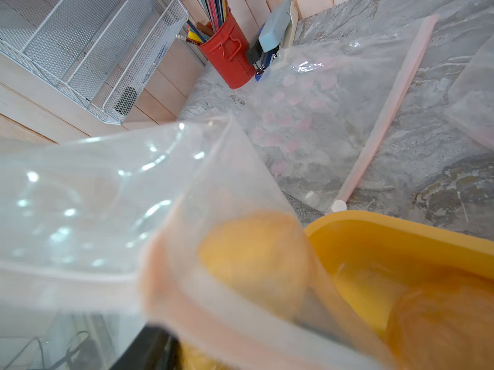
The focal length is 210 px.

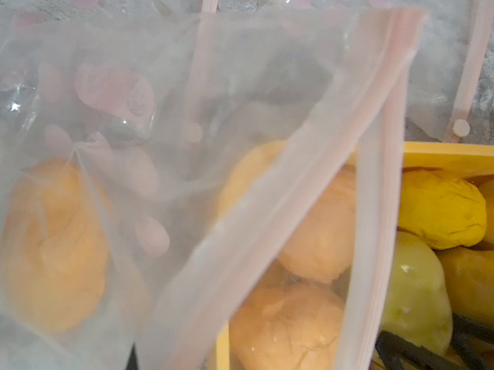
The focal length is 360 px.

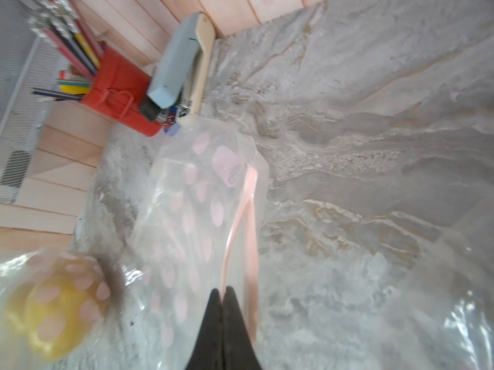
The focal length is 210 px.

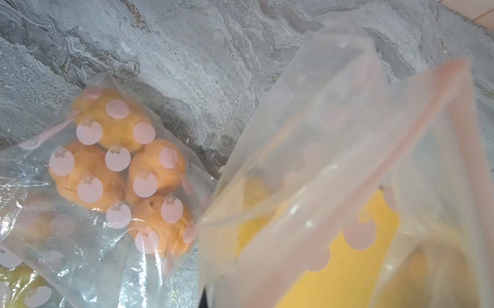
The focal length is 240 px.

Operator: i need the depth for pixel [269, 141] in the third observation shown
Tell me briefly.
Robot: It's roughly 217 millimetres from the lens.
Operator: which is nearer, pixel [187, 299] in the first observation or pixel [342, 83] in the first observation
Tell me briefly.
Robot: The nearer one is pixel [187, 299] in the first observation.
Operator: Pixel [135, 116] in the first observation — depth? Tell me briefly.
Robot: That's 592 millimetres.
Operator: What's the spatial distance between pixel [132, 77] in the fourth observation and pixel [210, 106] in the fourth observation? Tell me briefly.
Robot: The distance is about 113 millimetres.
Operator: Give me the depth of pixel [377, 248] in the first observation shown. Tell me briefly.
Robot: About 179 millimetres from the camera.
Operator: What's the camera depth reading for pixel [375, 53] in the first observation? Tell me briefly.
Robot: About 308 millimetres from the camera.
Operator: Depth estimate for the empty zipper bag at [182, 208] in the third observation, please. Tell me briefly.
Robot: Close to 266 millimetres.
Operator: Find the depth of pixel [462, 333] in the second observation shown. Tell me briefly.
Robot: About 310 millimetres.
